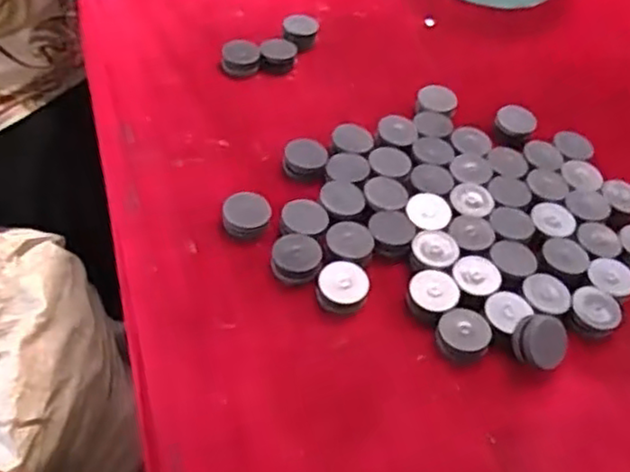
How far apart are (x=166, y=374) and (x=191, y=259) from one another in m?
0.092

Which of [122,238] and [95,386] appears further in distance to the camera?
[95,386]

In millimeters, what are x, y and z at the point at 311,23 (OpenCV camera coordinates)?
(-3, -202, 650)

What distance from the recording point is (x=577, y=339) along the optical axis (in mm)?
451

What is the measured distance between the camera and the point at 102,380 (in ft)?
2.623

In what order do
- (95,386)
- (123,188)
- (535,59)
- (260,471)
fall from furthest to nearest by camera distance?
(95,386)
(535,59)
(123,188)
(260,471)

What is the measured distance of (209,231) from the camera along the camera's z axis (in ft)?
1.616

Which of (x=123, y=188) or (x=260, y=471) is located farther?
(x=123, y=188)

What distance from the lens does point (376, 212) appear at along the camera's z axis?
505 millimetres

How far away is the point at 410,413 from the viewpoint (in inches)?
16.43

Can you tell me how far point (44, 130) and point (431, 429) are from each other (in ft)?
1.914

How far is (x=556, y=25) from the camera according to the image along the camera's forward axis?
0.718m

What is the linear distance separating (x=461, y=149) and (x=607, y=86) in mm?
216

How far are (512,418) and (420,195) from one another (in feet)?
0.578

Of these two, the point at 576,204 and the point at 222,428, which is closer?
the point at 222,428

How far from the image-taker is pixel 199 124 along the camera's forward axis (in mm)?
569

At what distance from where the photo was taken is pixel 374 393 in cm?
42.3

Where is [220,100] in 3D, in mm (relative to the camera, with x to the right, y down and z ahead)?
(-82, -118, 597)

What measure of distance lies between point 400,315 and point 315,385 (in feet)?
0.253

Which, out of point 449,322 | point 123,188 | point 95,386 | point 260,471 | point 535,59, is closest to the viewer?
point 260,471

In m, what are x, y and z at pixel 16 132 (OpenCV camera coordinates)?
(-0.339, -0.118, 0.784)

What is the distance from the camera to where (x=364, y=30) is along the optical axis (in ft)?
2.221

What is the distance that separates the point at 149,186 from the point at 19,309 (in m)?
0.310
